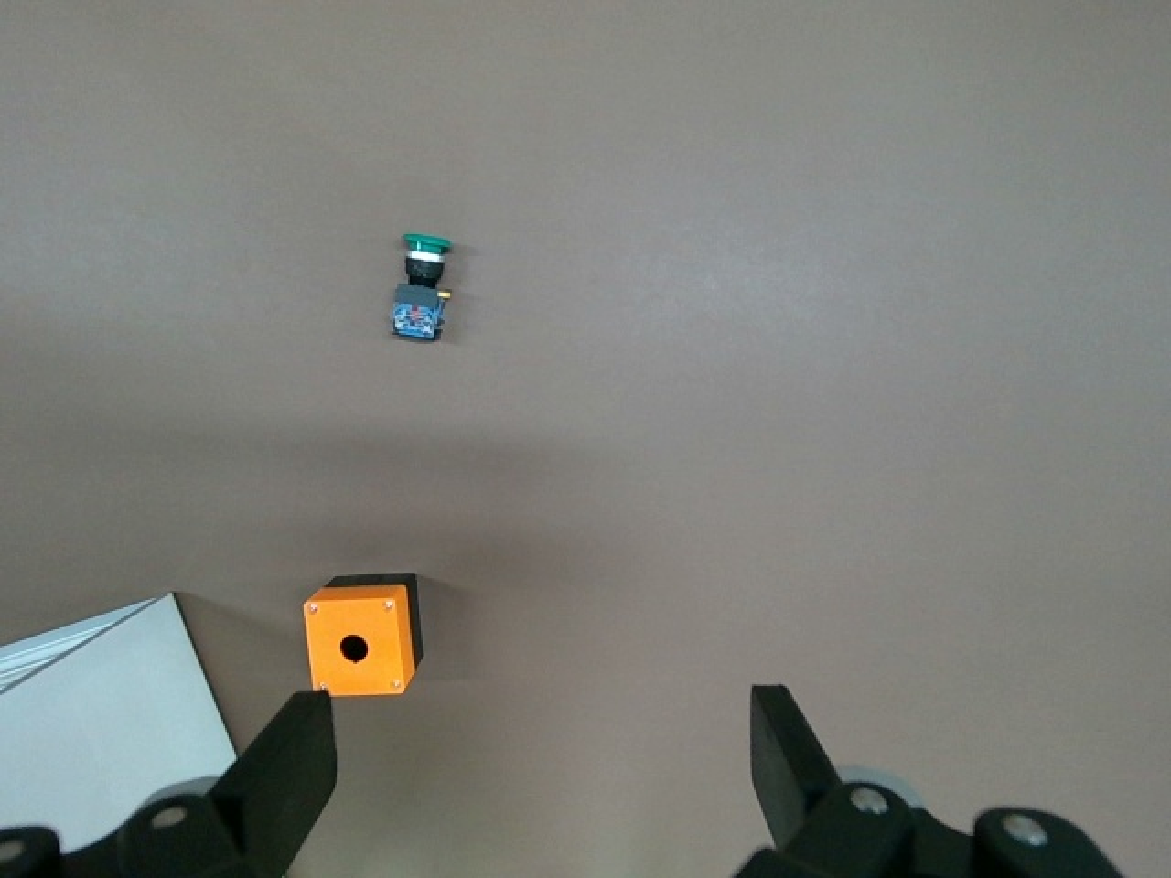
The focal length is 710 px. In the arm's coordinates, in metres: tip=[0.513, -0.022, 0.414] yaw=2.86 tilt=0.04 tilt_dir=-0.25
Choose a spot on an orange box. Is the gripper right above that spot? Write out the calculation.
Orange box: at (363, 635)
Going straight down, the gripper lands at: (593, 454)
Error right in the image ≈ -0.177 m
Error up in the image ≈ -0.130 m
Image right, in the arm's axes = (cos(yaw), sin(yaw)) = (cos(2.86), sin(2.86)) = (-0.961, 0.278)
Image up, in the arm's axes = (-sin(yaw), cos(yaw)) = (-0.278, -0.961)
Move = error right × image right + error up × image up = -0.177 × (-0.961, 0.278) + (-0.130) × (-0.278, -0.961) = (0.206, 0.076) m
Target = tip + move = (0.513, -0.022) + (0.206, 0.076) = (0.719, 0.054) m
Distance to move = √(0.206² + 0.076²) = 0.220 m
Lined up (within 0.02 m)? 0.220 ≥ 0.02, so no
